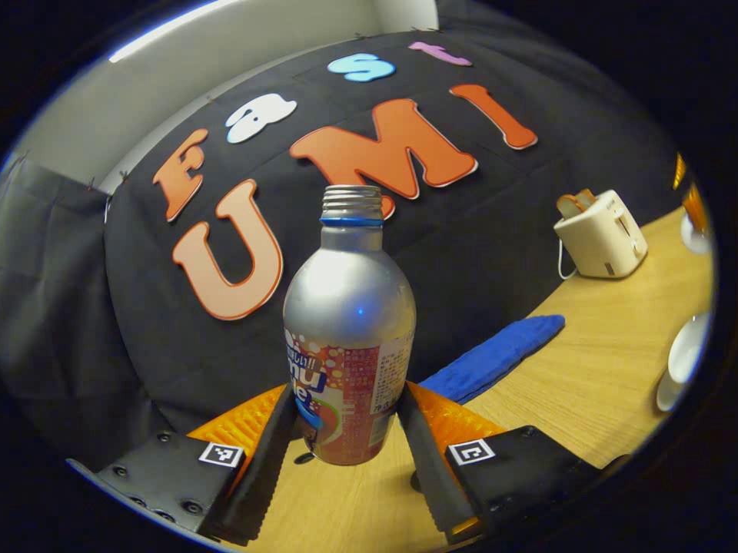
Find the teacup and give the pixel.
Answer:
(686, 357)

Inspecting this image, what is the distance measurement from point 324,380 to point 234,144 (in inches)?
22.43

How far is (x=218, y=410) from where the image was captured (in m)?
0.361

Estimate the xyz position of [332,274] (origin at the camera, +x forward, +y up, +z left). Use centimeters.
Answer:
(8.9, 0.1, 1.3)

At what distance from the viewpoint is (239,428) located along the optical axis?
7.3cm

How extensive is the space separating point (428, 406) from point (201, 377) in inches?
18.87

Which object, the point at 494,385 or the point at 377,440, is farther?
the point at 494,385

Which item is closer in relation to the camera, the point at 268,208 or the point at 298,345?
the point at 298,345

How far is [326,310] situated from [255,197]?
0.418 meters

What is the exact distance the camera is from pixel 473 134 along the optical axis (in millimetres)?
420

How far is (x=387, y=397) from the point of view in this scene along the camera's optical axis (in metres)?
0.101

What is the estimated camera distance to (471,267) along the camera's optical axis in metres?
0.401

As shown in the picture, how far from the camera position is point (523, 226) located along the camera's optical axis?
0.415 meters

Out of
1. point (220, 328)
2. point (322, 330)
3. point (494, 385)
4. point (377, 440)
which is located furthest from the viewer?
point (220, 328)

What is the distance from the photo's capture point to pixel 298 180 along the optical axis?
0.406m

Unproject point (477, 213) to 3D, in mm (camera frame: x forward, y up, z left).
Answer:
(410, 130, -201)

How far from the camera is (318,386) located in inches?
3.59

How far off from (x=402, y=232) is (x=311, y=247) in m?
0.153
